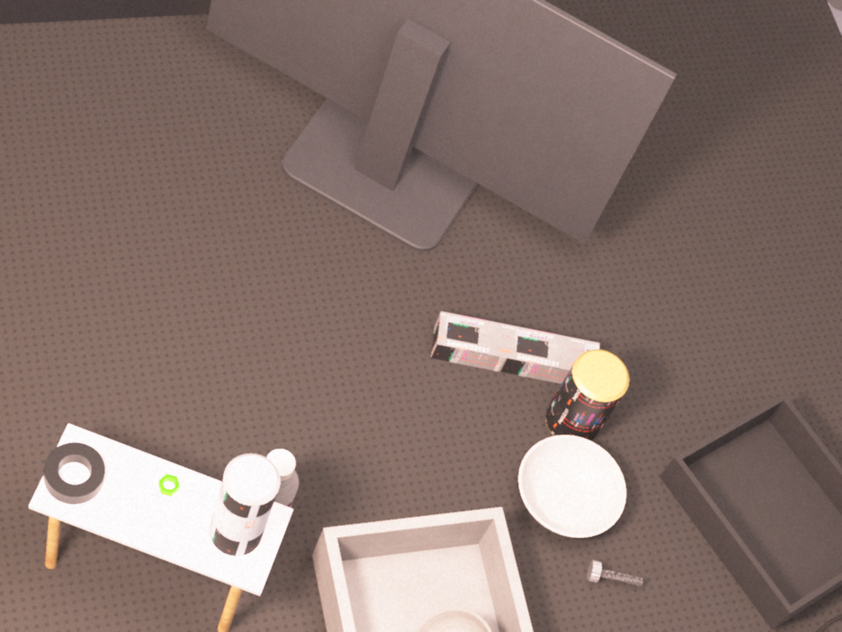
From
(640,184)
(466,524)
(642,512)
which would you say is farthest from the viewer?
(640,184)

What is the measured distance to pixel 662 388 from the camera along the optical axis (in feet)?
7.077

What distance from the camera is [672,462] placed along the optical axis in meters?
2.058

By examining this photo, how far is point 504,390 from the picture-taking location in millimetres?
2109

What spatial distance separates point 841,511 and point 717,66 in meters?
0.660

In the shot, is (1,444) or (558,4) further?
(558,4)

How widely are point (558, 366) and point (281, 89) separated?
507 mm

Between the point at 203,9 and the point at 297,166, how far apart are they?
1.096 metres

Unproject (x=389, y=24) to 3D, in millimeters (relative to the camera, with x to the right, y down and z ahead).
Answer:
(-35, -329, 2018)

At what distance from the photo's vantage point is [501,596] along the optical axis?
1.936 metres

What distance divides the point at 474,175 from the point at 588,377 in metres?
0.307

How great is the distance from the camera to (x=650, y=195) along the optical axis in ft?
7.542

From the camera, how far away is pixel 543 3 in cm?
188.2

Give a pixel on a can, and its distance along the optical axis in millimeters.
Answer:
(244, 504), 1661 millimeters

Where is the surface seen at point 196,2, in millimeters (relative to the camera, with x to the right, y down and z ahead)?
(-401, -561, 3204)

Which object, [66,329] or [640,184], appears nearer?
[66,329]

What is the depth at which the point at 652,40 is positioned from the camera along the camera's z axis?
2.431m

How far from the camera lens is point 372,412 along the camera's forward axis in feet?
6.749
